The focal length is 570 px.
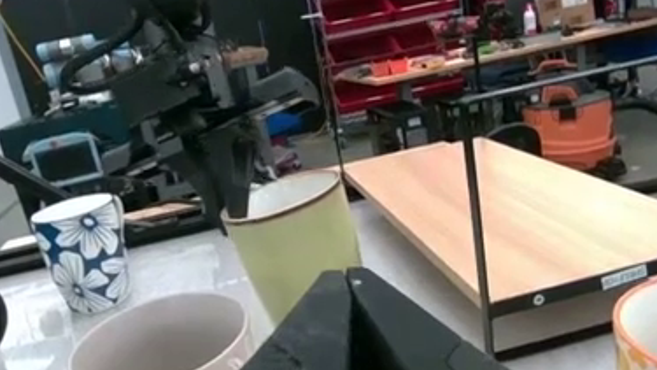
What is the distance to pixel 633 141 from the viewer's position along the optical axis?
339.1 cm

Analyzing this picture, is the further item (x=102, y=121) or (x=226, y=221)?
(x=102, y=121)

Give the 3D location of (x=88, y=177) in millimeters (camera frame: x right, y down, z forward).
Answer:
(-1120, -32, 2558)

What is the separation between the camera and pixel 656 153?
3140 millimetres

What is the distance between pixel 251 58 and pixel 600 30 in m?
1.93

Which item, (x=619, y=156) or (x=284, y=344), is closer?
(x=284, y=344)

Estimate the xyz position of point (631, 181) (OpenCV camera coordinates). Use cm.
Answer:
(144.5, -1.5, 282.1)

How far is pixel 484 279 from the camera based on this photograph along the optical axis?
1.201 ft

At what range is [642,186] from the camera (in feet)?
9.03

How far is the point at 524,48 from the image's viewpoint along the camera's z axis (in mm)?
3140

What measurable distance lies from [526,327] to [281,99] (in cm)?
22.9

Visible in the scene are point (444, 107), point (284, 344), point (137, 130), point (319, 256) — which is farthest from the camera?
point (444, 107)

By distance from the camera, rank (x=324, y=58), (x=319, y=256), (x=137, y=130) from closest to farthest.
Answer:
(x=319, y=256) → (x=137, y=130) → (x=324, y=58)

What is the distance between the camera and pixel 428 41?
4148 mm

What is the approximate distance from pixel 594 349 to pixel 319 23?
3773 millimetres

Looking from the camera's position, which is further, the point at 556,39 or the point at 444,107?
the point at 556,39

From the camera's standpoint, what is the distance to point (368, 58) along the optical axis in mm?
4105

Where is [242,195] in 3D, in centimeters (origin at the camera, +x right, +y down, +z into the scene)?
(-6.6, 0.8, 43.0)

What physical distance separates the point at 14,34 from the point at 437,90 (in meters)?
3.10

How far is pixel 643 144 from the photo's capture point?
10.918 feet

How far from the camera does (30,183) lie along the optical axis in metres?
0.68

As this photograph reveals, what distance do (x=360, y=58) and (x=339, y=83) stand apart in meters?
0.44

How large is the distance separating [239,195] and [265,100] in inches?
2.94
